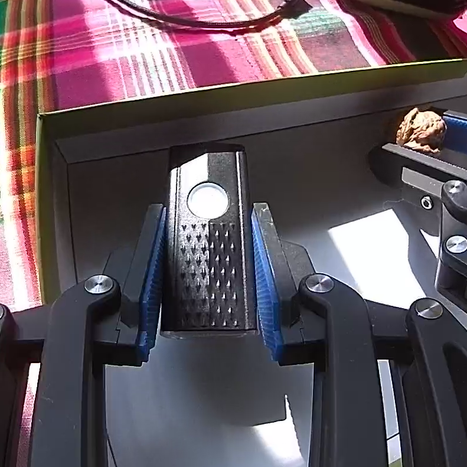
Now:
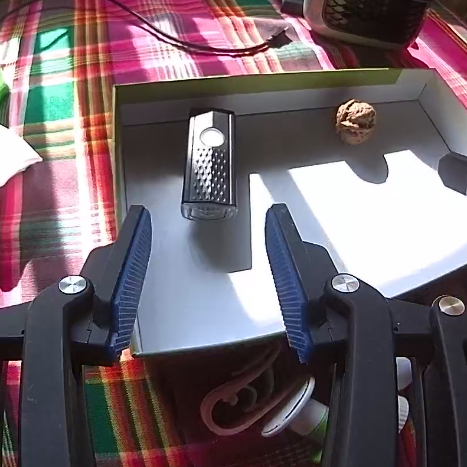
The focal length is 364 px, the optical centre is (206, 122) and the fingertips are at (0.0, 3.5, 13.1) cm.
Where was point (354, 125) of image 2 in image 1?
[423, 147]
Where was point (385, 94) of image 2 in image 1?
[445, 90]
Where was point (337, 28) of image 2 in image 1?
out of view
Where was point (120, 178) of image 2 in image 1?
[67, 253]
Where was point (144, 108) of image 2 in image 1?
[95, 140]
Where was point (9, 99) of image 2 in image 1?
out of view
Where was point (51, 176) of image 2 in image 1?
out of view
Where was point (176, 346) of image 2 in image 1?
out of view
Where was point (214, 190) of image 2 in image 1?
[216, 305]
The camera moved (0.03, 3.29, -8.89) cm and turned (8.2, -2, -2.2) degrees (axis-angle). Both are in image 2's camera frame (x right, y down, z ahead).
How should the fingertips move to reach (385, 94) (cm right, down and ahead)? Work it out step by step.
Match in image 1: (445, 90)
Lens distortion: too large to triangulate
Estimated depth ≈ 25.2 cm
Right of the camera ≈ 13.6 cm
Down from the camera ≈ -2.1 cm
From the fingertips = (right, down, depth) - fingertips = (13.6, -2.1, 25.2) - (0.0, 3.5, 13.1) = (13.6, -5.6, 12.1) cm
Is that point where the fingertips would close? no
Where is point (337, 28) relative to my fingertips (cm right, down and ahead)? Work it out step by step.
Match in image 1: out of view, so can't triangulate
Estimated depth ≈ 29.5 cm
Right of the camera ≈ 11.5 cm
Down from the camera ≈ -8.1 cm
From the fingertips = (right, down, depth) - fingertips = (11.5, -8.1, 29.5) - (0.0, 3.5, 13.1) = (11.5, -11.6, 16.4) cm
Is that point where the fingertips would close? no
